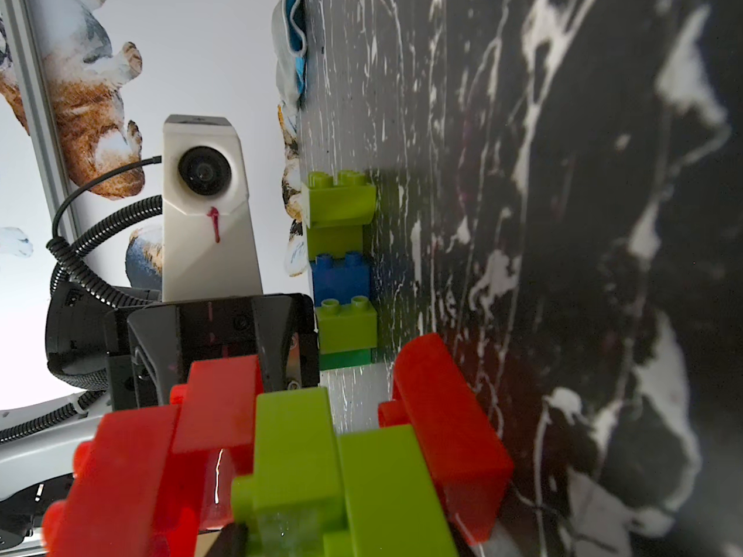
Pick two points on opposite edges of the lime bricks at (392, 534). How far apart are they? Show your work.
Actual span ≈ 2.3 cm
Opposite edges: (326, 544), (447, 526)
Apparent span = √((447 - 326)² + (544 - 526)²) = 122 px
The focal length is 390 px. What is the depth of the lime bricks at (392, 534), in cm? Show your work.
Distance = focal length · actual span / apparent span = 390 · 2.3 / 122 = 7.4 cm
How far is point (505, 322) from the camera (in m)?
0.079
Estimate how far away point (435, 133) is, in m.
0.102
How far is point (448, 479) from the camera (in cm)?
7.9
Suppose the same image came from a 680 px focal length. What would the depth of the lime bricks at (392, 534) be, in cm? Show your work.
Distance = focal length · actual span / apparent span = 680 · 2.3 / 122 = 12.8 cm
